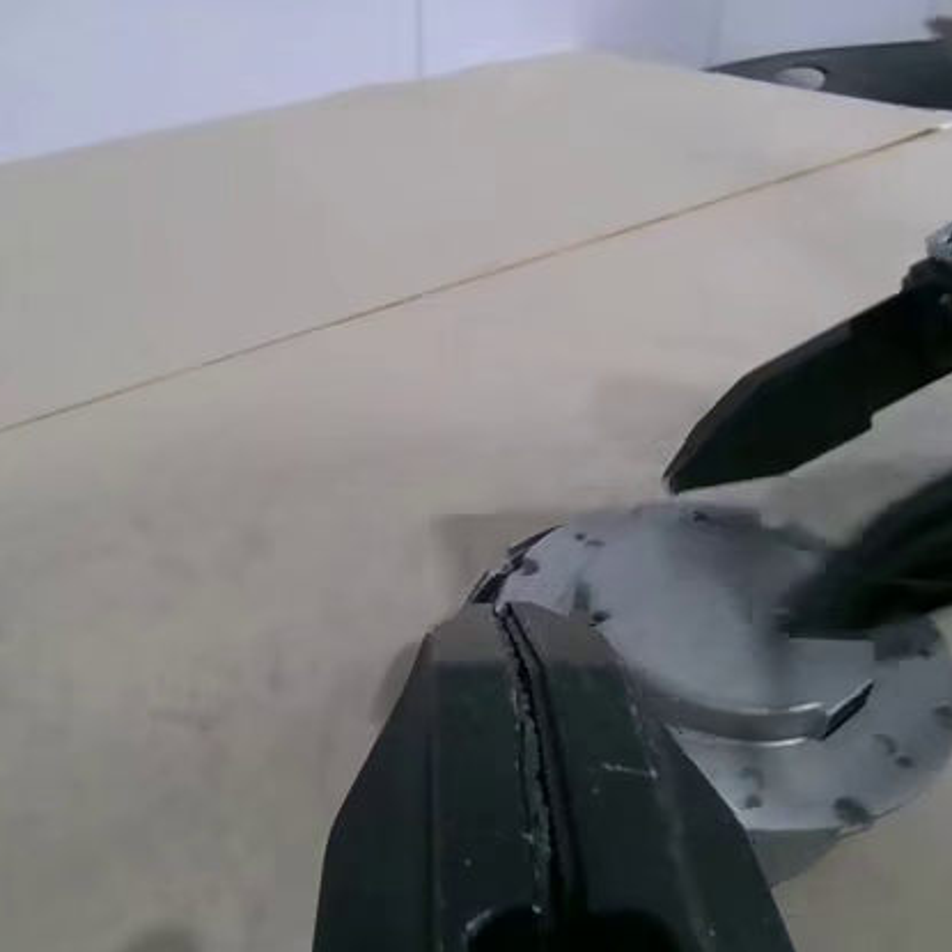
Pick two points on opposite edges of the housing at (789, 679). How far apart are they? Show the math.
Actual size ≈ 8.6 cm
Edge pixels: (603, 512), (917, 795)
Apparent size = √((917 - 603)² + (795 - 512)²) = 423 px
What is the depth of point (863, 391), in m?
0.208
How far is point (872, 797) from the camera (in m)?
0.158
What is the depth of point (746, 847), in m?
0.063
